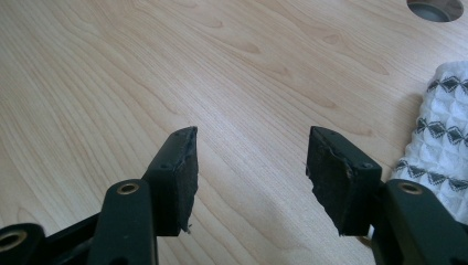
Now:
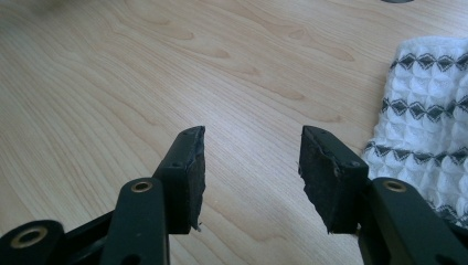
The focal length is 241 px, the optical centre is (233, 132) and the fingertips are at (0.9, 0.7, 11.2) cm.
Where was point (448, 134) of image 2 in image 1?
out of view
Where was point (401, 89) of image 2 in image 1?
[440, 112]
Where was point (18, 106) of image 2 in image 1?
[23, 74]
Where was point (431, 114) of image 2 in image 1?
[467, 141]
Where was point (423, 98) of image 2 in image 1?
[462, 124]
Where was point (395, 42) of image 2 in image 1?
[431, 61]
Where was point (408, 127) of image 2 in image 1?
[444, 151]
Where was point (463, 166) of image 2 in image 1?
out of view
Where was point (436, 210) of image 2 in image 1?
out of view
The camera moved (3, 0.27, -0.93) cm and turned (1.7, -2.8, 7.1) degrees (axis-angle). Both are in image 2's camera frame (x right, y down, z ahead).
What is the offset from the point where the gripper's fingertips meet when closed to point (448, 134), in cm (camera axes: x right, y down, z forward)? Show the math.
Same point in image 1: out of view, so can't triangulate
Estimated depth: about 14.2 cm
Right of the camera: about 12.9 cm
Down from the camera: about 0.1 cm
From the fingertips = (right, down, depth) - fingertips = (12.9, 0.1, 14.2) - (0.9, 0.7, 11.2) = (12.0, -0.6, 3.0) cm
Would closing now pinch that exact spot? no
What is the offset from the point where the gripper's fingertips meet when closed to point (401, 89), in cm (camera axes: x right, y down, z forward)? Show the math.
Same point in image 1: (440, 112)
Lens distortion: small
Without the rotation = (440, 112) rotated by (-1.7, 2.8, -7.1) degrees = (457, 91)
Parallax in x = 457 - 401 = 56 px
Pixels from centre = 457 - 233 = 224 px
Depth = (focal length * move right - pixels from centre * move ahead) / parallax = (241 * 3 - 224 * (-0.93)) / 56 = (723 - (-208.32)) / 56 = 931.32 / 56 = 16.6 cm
Right of the camera = (x - centre x) * depth / focal length = (401 - 233) * 16.6 / 241 = 11.6 cm
Down from the camera = (y - centre y) * depth / focal length = (89 - 132) * 16.6 / 241 = -3.0 cm
From the fingertips = (right, down, depth) - fingertips = (11.6, -3.0, 16.6) - (0.9, 0.7, 11.2) = (10.7, -3.7, 5.4) cm
Would closing now pinch that exact spot? no
